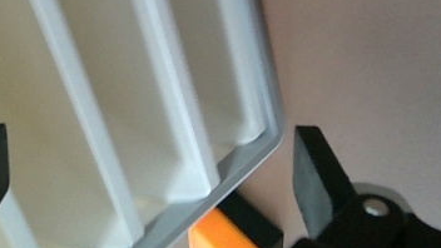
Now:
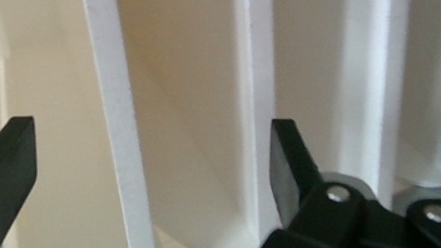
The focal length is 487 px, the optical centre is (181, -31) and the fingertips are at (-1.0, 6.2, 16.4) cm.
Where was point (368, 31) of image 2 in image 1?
[158, 45]
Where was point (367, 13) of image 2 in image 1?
[153, 33]
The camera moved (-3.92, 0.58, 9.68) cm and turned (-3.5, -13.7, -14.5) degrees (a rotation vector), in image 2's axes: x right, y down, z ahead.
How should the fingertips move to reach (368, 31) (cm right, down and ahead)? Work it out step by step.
Match in image 1: (158, 45)
Lens distortion: small
Without the rotation = (158, 45) rotated by (3.5, 13.7, 14.5) degrees = (259, 22)
Disparity in x = 259 - 368 = -109 px
Pixels from centre = 259 - 181 = 78 px
Depth = (focal length · move right - pixels from centre · move ahead) / disparity = (487 · (-3.92) - 78 · 9.68) / (-109) = (-1909.04 - 755.04) / (-109) = -2664.08 / (-109) = 24.4 cm
Right of the camera = (x - centre x) · depth / focal length = (368 - 181) · 24.4 / 487 = 9.4 cm
Down from the camera = (y - centre y) · depth / focal length = (31 - (-31)) · 24.4 / 487 = 3.1 cm
Offset = (right, down, depth) - fingertips = (9.4, 3.1, 24.4) - (-1.0, 6.2, 16.4) = (10.4, -3.1, 8.0) cm
Between the fingers? no
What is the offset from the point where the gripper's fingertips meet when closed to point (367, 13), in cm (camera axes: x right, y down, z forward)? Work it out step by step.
Match in image 1: (153, 33)
Lens distortion: small
Without the rotation = (153, 33) rotated by (3.5, 13.7, 14.5) degrees = (257, 9)
Disparity in x = 257 - 367 = -110 px
Pixels from centre = 257 - 181 = 76 px
Depth = (focal length · move right - pixels from centre · move ahead) / disparity = (487 · (-3.92) - 76 · 9.68) / (-110) = (-1909.04 - 735.68) / (-110) = -2644.72 / (-110) = 24.0 cm
Right of the camera = (x - centre x) · depth / focal length = (367 - 181) · 24.0 / 487 = 9.2 cm
Down from the camera = (y - centre y) · depth / focal length = (13 - (-31)) · 24.0 / 487 = 2.2 cm
Offset = (right, down, depth) - fingertips = (9.2, 2.2, 24.0) - (-1.0, 6.2, 16.4) = (10.2, -4.0, 7.6) cm
Between the fingers? no
